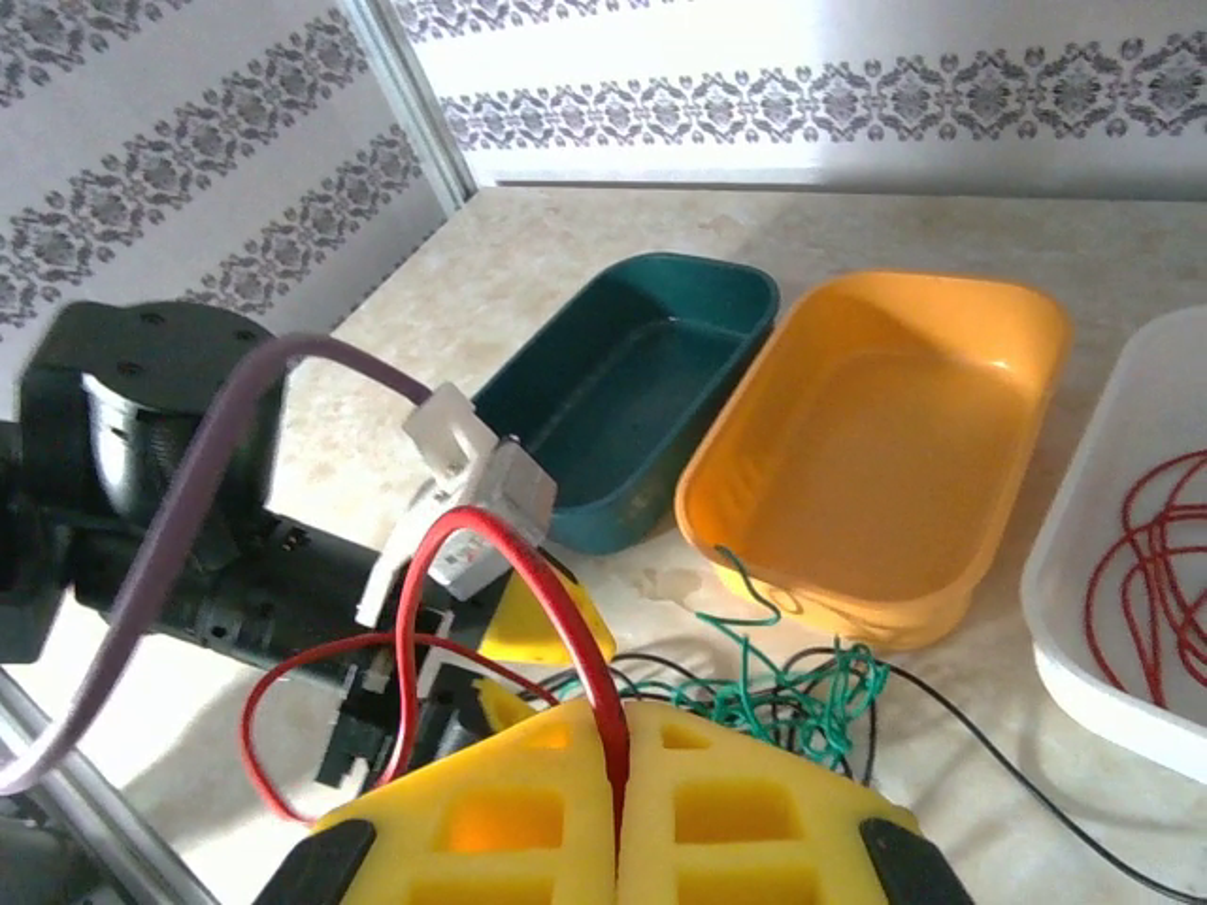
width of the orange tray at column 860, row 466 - 163 mm
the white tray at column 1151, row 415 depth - 410 mm
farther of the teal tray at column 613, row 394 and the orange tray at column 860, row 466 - the teal tray
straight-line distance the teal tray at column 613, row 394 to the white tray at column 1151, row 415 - 348 mm
